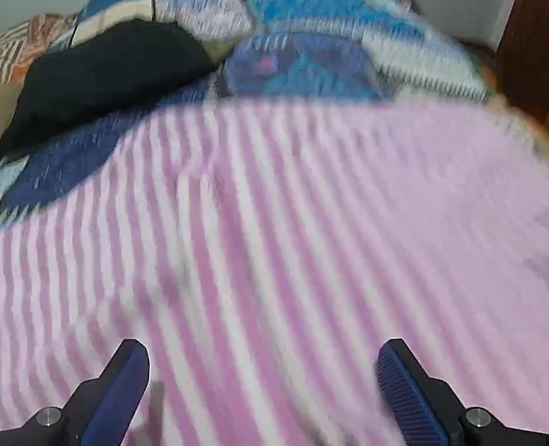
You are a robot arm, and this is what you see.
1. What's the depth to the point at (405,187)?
20.4 centimetres
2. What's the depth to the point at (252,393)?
12.4 centimetres
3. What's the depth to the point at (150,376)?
13.3 centimetres
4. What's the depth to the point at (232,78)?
32.1 centimetres
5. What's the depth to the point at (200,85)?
36.1 centimetres
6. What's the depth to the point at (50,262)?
18.0 centimetres
